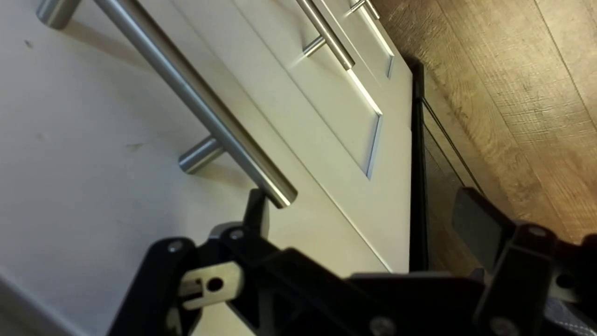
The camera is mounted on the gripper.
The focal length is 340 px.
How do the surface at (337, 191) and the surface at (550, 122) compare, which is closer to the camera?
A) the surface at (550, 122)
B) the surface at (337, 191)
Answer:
B)
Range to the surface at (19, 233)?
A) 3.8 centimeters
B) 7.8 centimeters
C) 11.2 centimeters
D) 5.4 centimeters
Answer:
C)
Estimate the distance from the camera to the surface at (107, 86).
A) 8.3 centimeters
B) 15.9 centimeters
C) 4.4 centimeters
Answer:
B)
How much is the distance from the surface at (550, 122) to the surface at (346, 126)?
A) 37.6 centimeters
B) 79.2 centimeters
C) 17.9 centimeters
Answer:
B)
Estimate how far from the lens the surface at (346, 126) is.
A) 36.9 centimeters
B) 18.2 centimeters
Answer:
A)
